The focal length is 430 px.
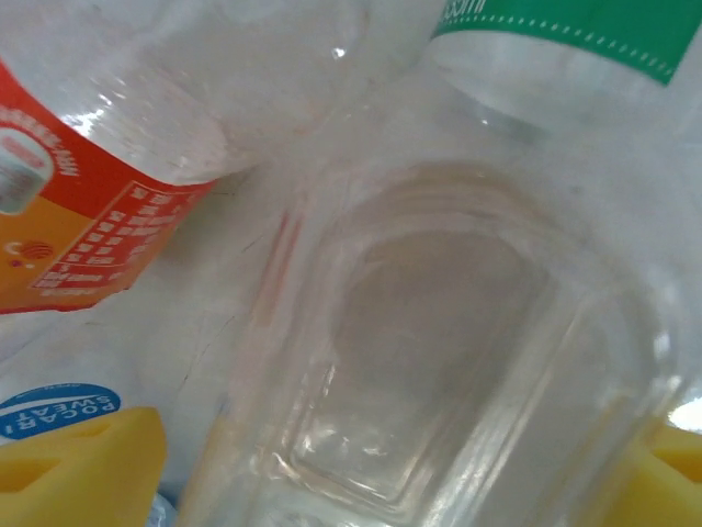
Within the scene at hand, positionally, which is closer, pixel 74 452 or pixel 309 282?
pixel 74 452

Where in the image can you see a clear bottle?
(439, 351)

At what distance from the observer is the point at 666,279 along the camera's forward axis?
0.322 ft

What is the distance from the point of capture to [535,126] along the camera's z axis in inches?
3.85

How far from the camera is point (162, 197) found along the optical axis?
0.08 m

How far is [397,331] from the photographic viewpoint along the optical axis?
0.367 feet

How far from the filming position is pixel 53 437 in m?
0.08

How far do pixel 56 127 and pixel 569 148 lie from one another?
3.91 inches

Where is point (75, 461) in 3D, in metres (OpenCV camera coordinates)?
(-0.042, 0.031, 0.067)

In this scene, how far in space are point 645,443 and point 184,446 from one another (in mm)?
118

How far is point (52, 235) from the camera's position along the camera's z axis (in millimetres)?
70

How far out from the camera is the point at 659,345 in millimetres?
101

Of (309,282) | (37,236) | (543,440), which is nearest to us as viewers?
(37,236)

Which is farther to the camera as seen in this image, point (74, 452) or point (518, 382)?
point (518, 382)

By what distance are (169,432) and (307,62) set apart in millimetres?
113

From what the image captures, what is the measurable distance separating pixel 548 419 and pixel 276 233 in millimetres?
78

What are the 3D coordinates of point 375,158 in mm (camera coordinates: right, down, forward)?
(7, -26, 106)

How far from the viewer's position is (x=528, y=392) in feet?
0.36
